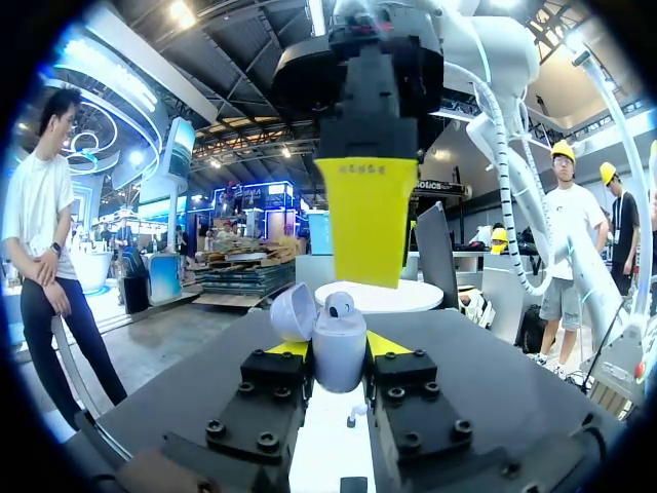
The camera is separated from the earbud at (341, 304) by 10 cm.
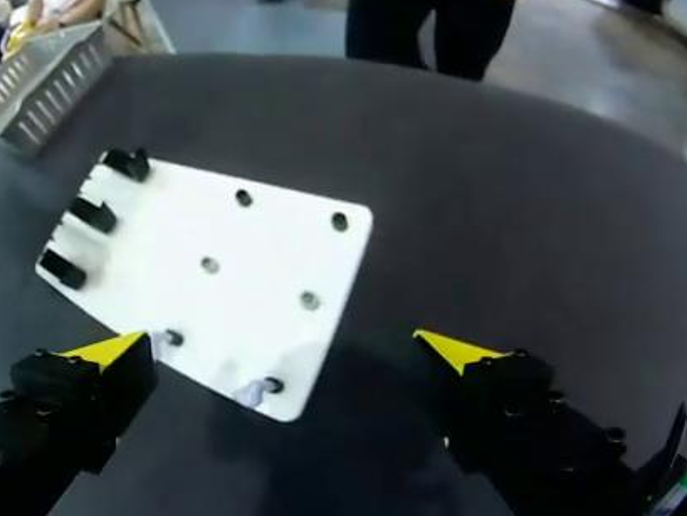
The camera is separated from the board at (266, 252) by 25 cm.
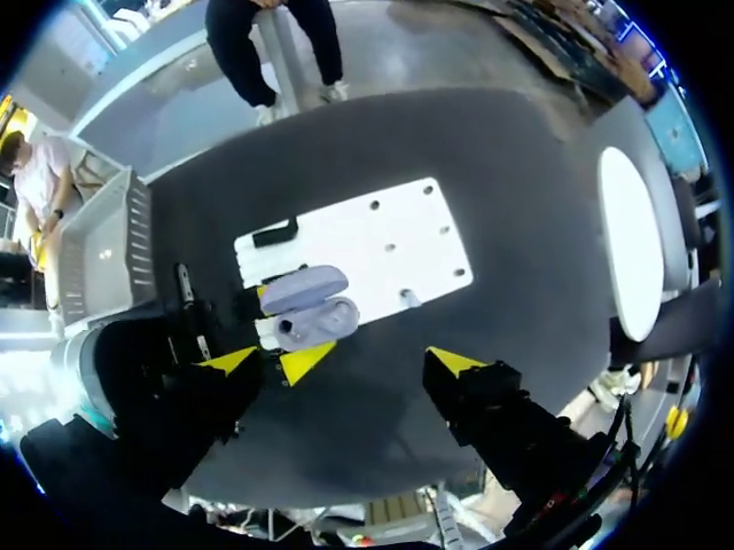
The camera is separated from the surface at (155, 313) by 30 cm.
